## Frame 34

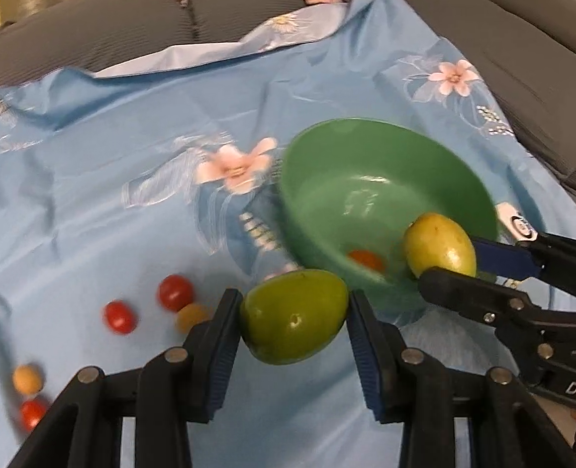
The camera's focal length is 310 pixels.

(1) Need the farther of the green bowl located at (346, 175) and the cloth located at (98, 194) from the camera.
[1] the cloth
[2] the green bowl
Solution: [2] the green bowl
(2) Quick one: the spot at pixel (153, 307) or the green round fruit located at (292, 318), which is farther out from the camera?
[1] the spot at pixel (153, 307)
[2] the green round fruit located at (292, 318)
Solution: [1] the spot at pixel (153, 307)
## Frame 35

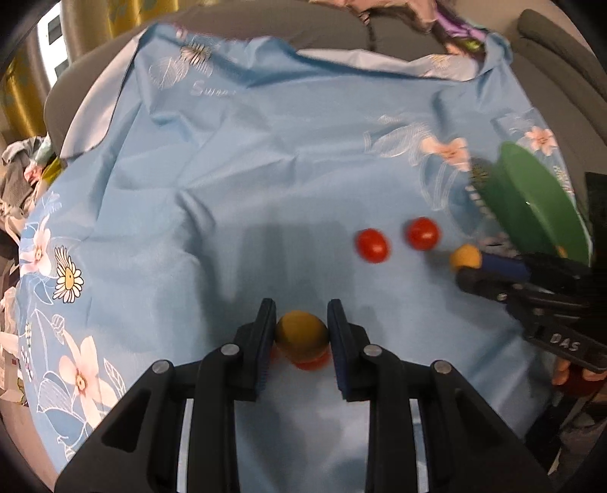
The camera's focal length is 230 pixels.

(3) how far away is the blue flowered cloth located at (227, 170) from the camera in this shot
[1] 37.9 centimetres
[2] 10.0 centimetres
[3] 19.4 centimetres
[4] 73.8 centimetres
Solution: [3] 19.4 centimetres
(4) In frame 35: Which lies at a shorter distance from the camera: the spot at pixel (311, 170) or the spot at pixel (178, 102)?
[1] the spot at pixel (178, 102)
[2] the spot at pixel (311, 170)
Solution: [2] the spot at pixel (311, 170)
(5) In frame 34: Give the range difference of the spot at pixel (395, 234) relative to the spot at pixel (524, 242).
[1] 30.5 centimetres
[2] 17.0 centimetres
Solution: [2] 17.0 centimetres
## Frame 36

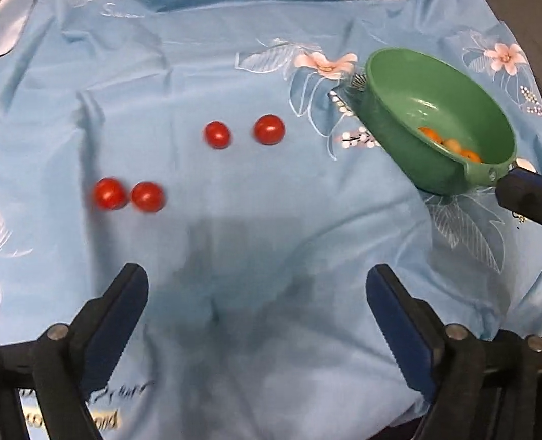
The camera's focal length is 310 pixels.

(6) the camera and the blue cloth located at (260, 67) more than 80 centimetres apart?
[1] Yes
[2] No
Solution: [2] No
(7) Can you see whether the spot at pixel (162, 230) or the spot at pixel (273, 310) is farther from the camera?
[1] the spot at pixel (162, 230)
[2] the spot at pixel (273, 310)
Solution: [1] the spot at pixel (162, 230)
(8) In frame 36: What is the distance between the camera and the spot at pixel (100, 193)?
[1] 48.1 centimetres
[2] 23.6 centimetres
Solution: [2] 23.6 centimetres
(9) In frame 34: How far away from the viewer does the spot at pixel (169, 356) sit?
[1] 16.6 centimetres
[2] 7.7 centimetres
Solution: [2] 7.7 centimetres
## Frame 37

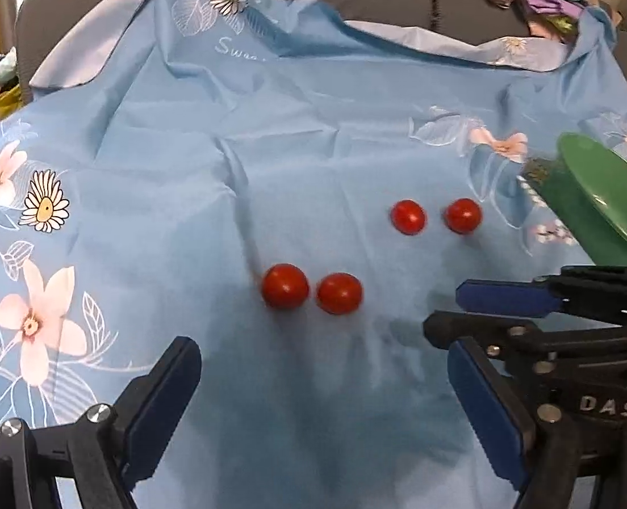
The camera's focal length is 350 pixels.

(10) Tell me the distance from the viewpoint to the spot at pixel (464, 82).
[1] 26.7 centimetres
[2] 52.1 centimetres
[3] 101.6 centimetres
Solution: [2] 52.1 centimetres
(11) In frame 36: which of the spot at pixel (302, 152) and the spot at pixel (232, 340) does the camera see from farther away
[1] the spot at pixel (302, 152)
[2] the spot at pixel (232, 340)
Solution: [1] the spot at pixel (302, 152)
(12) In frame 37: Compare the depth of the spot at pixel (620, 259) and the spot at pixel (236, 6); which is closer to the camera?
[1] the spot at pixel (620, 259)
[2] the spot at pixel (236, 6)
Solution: [1] the spot at pixel (620, 259)
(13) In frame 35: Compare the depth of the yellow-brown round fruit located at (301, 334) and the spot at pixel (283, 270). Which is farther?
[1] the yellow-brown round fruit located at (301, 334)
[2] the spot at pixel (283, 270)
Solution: [2] the spot at pixel (283, 270)
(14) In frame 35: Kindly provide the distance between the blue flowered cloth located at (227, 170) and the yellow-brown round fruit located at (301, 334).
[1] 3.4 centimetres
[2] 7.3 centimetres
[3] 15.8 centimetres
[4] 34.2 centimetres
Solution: [3] 15.8 centimetres
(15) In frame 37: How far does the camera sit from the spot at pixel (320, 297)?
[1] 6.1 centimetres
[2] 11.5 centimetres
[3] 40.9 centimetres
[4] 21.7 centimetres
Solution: [4] 21.7 centimetres
